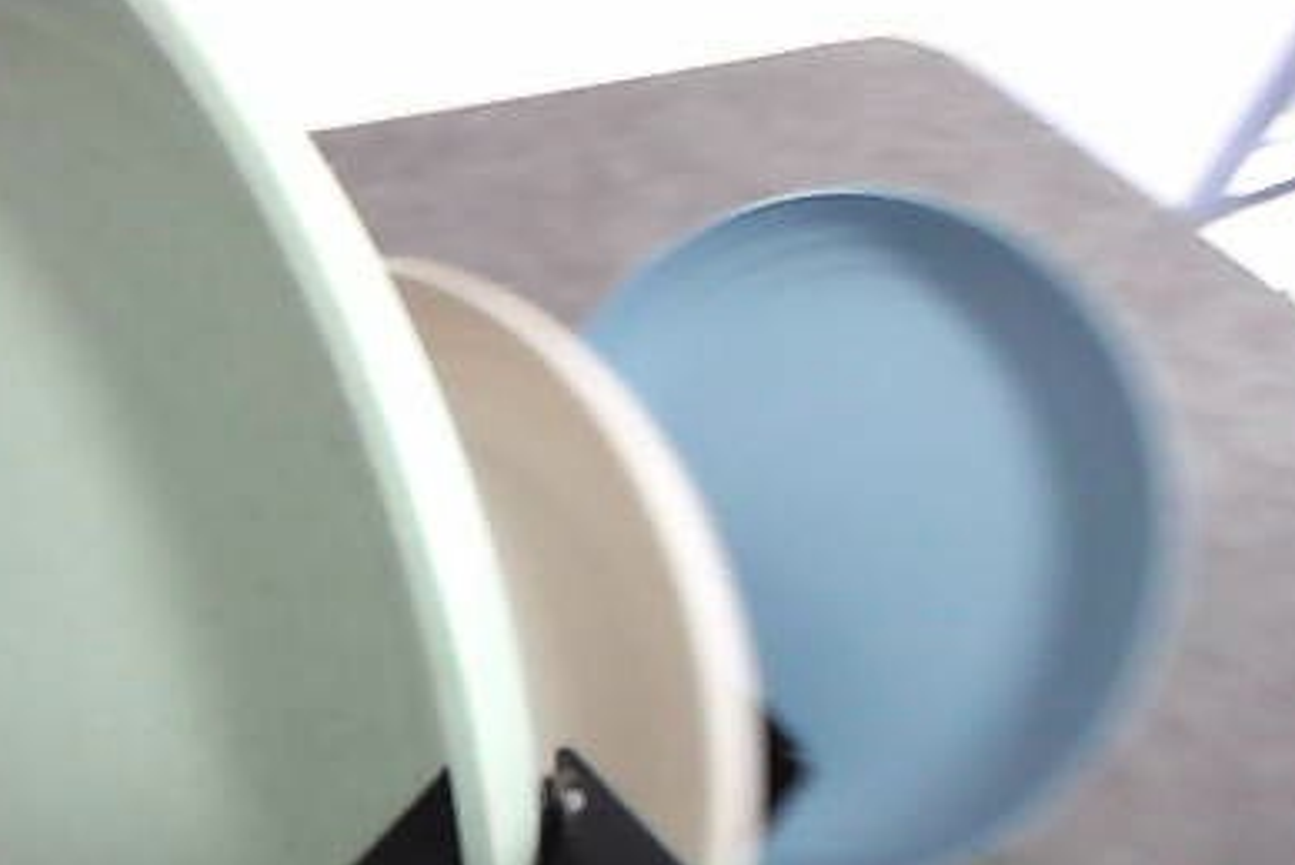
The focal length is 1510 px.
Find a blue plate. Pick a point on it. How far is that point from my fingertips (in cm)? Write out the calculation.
Where the fingertips would meet: pixel (528, 860), depth ≈ 12.3 cm
Blue plate: pixel (909, 425), depth ≈ 44.5 cm
Ahead = object depth - fingertip depth = 44.5 - 12.3 = 32.2 cm
Right of the fingertips ≈ 11.4 cm
Down from the fingertips ≈ -5.0 cm
Total distance = √(ahead² + right² + down²) = √(32.2² + 11.4² + (-5.0)²) = 34.5 cm
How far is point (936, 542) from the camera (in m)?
0.438
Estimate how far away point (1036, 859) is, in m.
0.516
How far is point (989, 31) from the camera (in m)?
1.065
